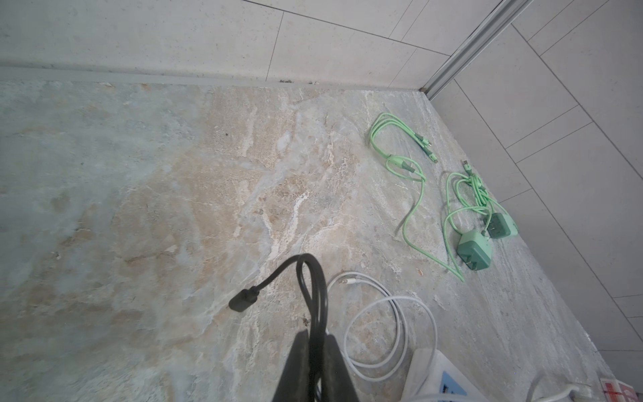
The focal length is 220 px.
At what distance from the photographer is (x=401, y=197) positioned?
34.8 centimetres

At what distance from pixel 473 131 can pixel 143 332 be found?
2.317 ft

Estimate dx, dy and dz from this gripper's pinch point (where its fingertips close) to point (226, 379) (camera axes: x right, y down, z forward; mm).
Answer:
(-62, 64, 73)

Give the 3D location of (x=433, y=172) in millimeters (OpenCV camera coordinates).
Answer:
(232, -71, 422)

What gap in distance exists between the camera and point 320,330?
0.090 metres

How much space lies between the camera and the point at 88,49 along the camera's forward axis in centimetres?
22.1

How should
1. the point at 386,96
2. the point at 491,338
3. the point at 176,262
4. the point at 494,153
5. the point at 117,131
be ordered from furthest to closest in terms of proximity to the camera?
1. the point at 494,153
2. the point at 386,96
3. the point at 491,338
4. the point at 117,131
5. the point at 176,262

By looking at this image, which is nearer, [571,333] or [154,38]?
[154,38]

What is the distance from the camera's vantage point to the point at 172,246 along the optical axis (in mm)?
186

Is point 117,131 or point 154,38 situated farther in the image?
point 154,38

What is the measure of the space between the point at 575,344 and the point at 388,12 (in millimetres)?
623

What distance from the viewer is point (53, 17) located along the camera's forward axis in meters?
0.194

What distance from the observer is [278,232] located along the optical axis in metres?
0.232

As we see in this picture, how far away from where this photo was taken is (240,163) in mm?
246

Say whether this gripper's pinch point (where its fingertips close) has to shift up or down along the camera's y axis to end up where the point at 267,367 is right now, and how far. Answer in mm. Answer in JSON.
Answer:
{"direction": "down", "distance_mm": 65}

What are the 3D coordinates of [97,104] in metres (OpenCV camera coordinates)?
(-0.195, -0.094, 0.206)

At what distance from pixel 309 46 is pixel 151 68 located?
0.695 ft

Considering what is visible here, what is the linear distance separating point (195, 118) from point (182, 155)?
0.160ft

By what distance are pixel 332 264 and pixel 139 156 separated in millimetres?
209

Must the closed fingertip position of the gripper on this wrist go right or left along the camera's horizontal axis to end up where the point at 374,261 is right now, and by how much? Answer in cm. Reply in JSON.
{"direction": "right", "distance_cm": 7.9}

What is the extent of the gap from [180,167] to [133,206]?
0.051 metres

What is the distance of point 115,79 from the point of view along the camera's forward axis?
0.223 metres

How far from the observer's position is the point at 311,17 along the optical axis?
0.302 metres

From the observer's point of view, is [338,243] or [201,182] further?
[338,243]

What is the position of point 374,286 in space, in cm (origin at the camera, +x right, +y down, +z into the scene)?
(7.4, 7.8, 25.7)

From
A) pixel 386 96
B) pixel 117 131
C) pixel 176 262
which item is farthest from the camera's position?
pixel 386 96

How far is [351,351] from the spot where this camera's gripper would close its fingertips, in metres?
0.149
